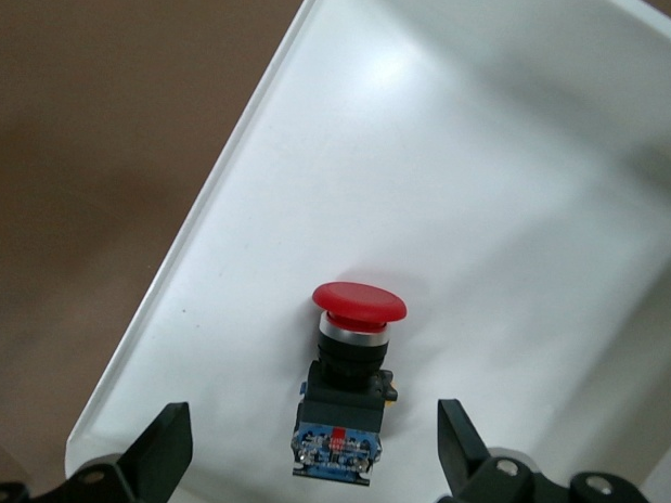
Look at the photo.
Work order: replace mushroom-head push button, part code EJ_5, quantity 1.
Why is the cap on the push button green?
The cap isn't green; it's red.
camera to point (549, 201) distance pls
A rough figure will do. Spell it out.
one hundred ninety-two millimetres
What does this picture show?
A push button with a red mushroom-shaped cap lies in a white tray, with two black gripper fingers reaching in from the bottom edge.
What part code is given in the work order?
EJ_5
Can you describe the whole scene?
A white, shallow-sided tray sits on a brown surface and holds a single push button with a wide red cap, a silver-coloured ring and a dark body with a blue section at its base. The black fingers of a gripper come in at the lower left and lower right. Soft shadows and a bright reflection show on the tray.
